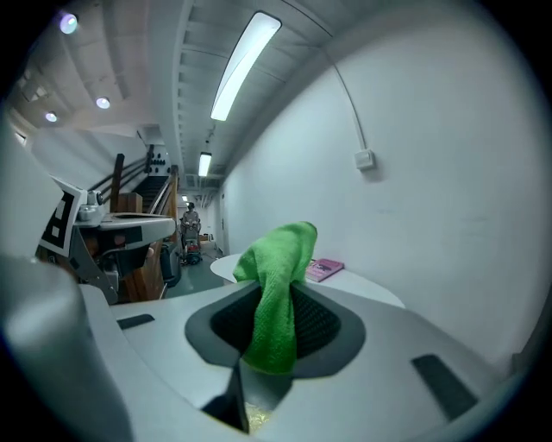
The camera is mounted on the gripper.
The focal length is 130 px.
How far is the pink book at pixel (324, 268) from where the picture was taken in m? 0.64 m.
What's the camera depth reading for the spot at pixel (231, 134) in m? 1.92 m.
Which is at less depth: the spot at pixel (216, 149) or the spot at pixel (266, 121)? The spot at pixel (266, 121).
How do the spot at pixel (282, 324) and the spot at pixel (176, 141) compare, which is closer to the camera? The spot at pixel (282, 324).
From where this photo was taken, how far away is the spot at pixel (272, 167) in m? 1.26 m.
Please report the distance between the lens and the spot at pixel (396, 201). Report lengths in m. 0.44 m.
What's the 3D distance the spot at pixel (272, 167) to the pink book at pixel (324, 268) in m? 1.04 m.
